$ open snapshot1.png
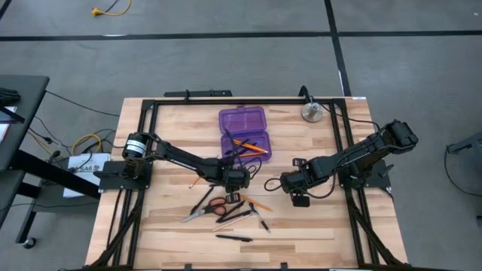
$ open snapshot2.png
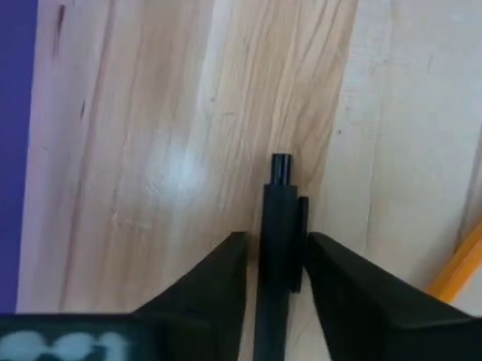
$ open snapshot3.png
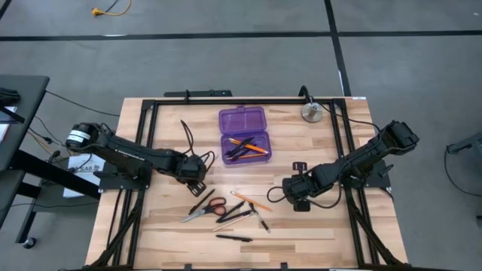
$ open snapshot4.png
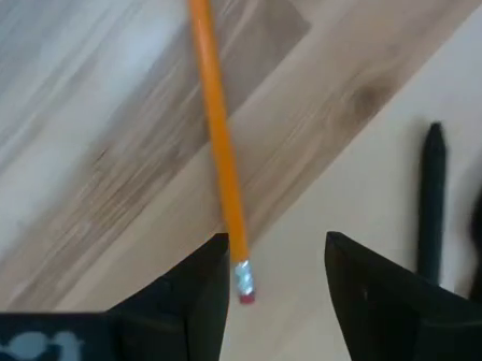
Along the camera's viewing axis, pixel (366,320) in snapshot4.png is 7.7 cm out.
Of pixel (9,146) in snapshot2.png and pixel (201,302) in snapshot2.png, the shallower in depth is pixel (201,302) in snapshot2.png.
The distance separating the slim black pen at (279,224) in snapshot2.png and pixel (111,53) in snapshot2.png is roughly 6.6 cm.
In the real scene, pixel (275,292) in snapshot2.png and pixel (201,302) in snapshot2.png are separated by 3.2 cm, point to point.
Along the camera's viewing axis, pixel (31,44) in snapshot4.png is 12.7 cm out.
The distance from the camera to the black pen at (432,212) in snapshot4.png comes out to 14.7 cm.
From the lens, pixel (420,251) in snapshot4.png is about 15.2 cm away.
